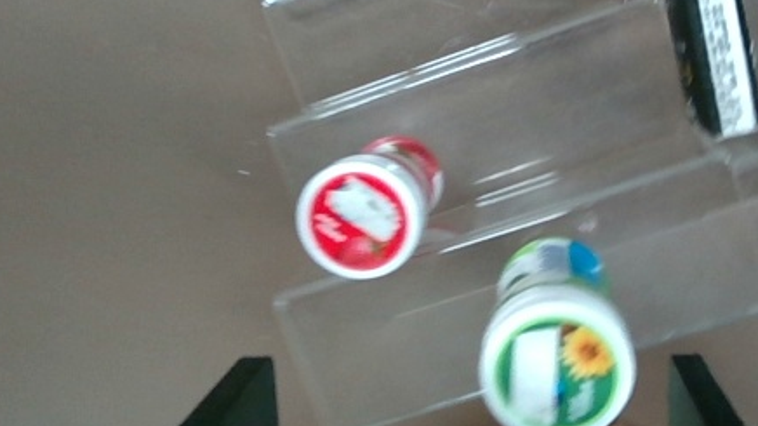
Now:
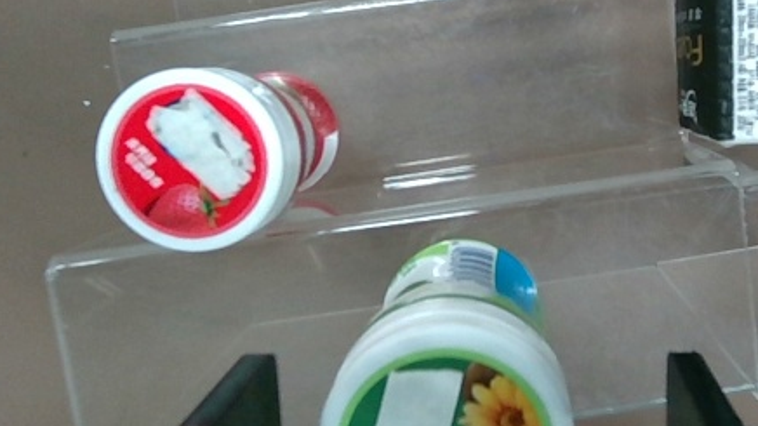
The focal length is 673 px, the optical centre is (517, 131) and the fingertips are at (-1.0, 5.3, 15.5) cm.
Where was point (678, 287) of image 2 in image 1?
[702, 244]
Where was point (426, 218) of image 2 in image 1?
[517, 227]
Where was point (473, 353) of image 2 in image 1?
[561, 317]
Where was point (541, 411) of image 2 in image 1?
[607, 344]
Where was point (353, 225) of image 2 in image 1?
[468, 240]
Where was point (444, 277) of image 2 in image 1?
[536, 270]
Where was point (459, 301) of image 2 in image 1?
[549, 286]
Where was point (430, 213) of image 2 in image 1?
[519, 223]
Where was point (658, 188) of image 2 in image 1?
[674, 178]
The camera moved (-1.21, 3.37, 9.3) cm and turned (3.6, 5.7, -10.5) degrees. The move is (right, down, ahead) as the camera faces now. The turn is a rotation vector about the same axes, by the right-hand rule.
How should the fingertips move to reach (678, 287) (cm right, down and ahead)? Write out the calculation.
In image 1: (702, 244)
Lens distortion: small
Without the rotation = (702, 244) rotated by (-3.6, -5.7, 10.5) degrees = (607, 311)
Shift in x = 607 - 678 = -71 px
Pixels from centre = 607 - 517 = 90 px
Depth = (focal length * move right - pixels from centre * move ahead) / shift = (673 * (-1.21) - 90 * 9.3) / (-71) = (-814.33 - 837) / (-71) = -1651.33 / (-71) = 23.3 cm
Right of the camera = (x - centre x) * depth / focal length = (678 - 517) * 23.3 / 673 = 5.6 cm
Down from the camera = (y - centre y) * depth / focal length = (287 - 131) * 23.3 / 673 = 5.4 cm
Offset = (right, down, depth) - fingertips = (5.6, 5.4, 23.3) - (-1.0, 5.3, 15.5) = (6.6, 0.1, 7.8) cm
Between the fingers? no
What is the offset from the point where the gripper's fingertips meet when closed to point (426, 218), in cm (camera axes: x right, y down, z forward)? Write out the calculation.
In image 1: (517, 227)
Lens distortion: small
Without the rotation = (517, 227) rotated by (-3.6, -5.7, 10.5) degrees = (428, 263)
Shift in y = 263 - 218 = 45 px
Pixels from centre = 263 - 131 = 132 px
Depth = (focal length * move down - pixels from centre * move ahead) / shift = (673 * 3.37 - 132 * 9.3) / 45 = (2268.01 - 1227.6) / 45 = 1040.41 / 45 = 23.1 cm
Right of the camera = (x - centre x) * depth / focal length = (426 - 517) * 23.1 / 673 = -3.1 cm
Down from the camera = (y - centre y) * depth / focal length = (218 - 131) * 23.1 / 673 = 3.0 cm
Offset = (right, down, depth) - fingertips = (-3.1, 3.0, 23.1) - (-1.0, 5.3, 15.5) = (-2.1, -2.3, 7.6) cm
Between the fingers? no
